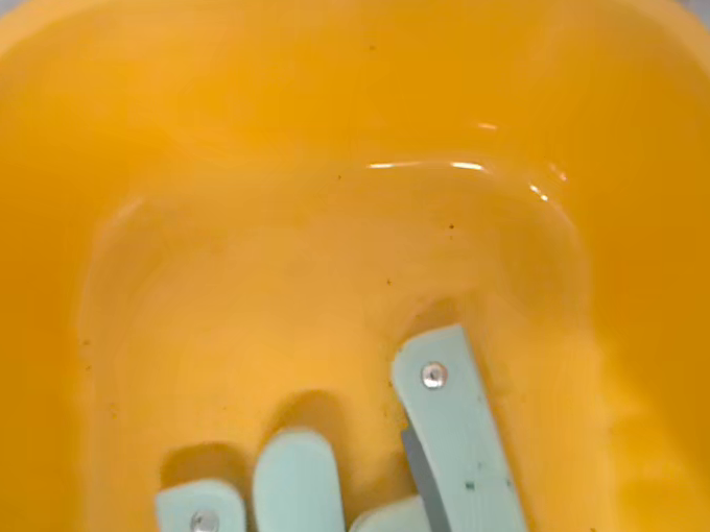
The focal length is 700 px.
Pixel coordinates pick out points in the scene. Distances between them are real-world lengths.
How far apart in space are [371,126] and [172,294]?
6.5 cm

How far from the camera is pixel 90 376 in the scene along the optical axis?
0.577ft

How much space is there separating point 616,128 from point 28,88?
0.407ft

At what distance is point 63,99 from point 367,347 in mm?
89

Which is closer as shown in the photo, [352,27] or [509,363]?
[352,27]

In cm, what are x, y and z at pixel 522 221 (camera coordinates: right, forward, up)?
(4.5, 19.5, 1.0)

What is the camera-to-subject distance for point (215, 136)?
0.180 m

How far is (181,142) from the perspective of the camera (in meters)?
0.179

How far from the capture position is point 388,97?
0.174 m

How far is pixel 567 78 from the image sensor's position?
0.163m

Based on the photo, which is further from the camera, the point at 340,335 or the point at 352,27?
the point at 340,335

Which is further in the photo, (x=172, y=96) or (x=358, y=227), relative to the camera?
(x=358, y=227)

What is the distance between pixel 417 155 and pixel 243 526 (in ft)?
0.329

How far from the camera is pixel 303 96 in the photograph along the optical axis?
170 millimetres

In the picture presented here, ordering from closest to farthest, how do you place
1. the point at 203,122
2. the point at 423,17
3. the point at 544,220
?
the point at 423,17
the point at 203,122
the point at 544,220

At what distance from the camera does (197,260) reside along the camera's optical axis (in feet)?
0.611

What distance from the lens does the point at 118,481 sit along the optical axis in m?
0.172

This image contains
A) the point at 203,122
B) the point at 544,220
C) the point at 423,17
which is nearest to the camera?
the point at 423,17

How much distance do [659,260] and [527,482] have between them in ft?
0.201

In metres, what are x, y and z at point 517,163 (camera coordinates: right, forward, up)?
(0.043, 0.194, 0.024)

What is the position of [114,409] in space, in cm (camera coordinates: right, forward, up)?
(-6.2, 17.6, -3.5)

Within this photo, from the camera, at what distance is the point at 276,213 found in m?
0.190

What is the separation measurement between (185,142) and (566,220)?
102 mm
